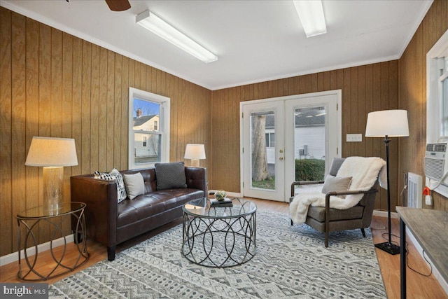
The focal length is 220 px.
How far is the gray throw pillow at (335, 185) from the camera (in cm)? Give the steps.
Opposite edges: (323, 184), (349, 186)
Physical size ≈ 33.8 cm
Apparent size = √((349 - 323)² + (186 - 184)²) = 26 px
Distance = focal length × physical size / apparent size = 220 × 33.8 / 26 = 286.0 cm
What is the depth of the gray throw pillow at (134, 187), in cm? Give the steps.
Opposite edges: (127, 174), (132, 199)
Physical size ≈ 34.0 cm
Apparent size = √((132 - 127)² + (199 - 174)²) = 25 px
Distance = focal length × physical size / apparent size = 220 × 34.0 / 25 = 299.2 cm
